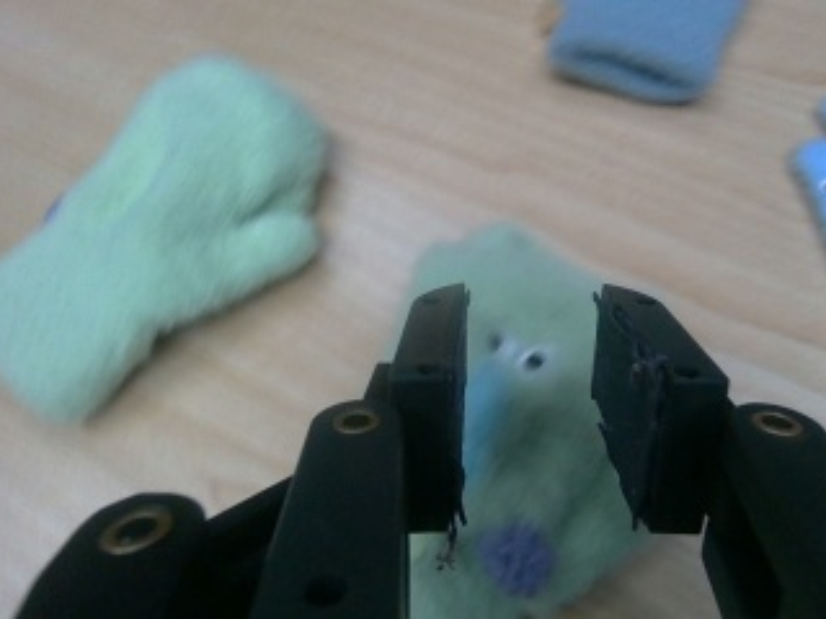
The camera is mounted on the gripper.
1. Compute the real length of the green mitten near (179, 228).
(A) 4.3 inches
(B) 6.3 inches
A
